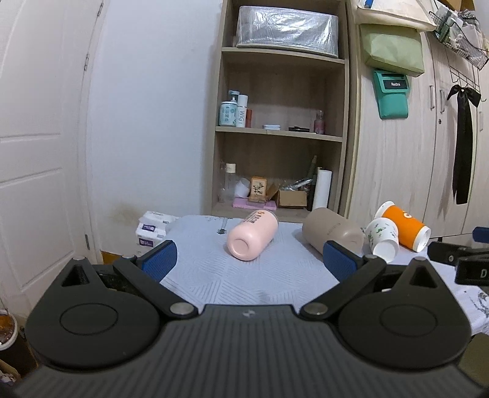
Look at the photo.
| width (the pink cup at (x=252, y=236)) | 5.8 cm. |
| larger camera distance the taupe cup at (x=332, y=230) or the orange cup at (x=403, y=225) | The orange cup. |
